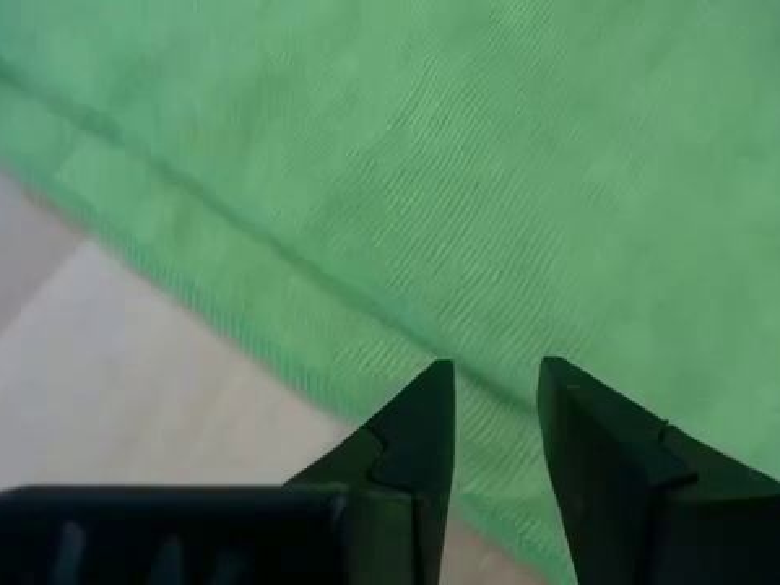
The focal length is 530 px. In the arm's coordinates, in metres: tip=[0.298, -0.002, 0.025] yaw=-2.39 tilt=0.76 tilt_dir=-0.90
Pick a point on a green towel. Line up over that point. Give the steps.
Green towel: pixel (489, 184)
Where the gripper would land: (473, 414)
Gap right in the picture ≈ 0.005 m
Gap up in the picture ≈ 0.065 m
Picture right, in the arm's axes = (cos(yaw), sin(yaw)) = (cos(-2.39), sin(-2.39)) = (-0.731, -0.683)
Picture up, in the arm's axes = (-sin(yaw), cos(yaw)) = (0.683, -0.731)
Move = gap right · picture right + gap up · picture up = 0.005 · (-0.731, -0.683) + 0.065 · (0.683, -0.731) = (0.041, -0.051) m
Target = tip + move = (0.298, -0.002) + (0.041, -0.051) = (0.339, -0.053) m
Distance to move = √(0.041² + (-0.051)²) = 0.065 m
Lined up before the move (within 0.02 m)? 0.065 ≥ 0.02, so no
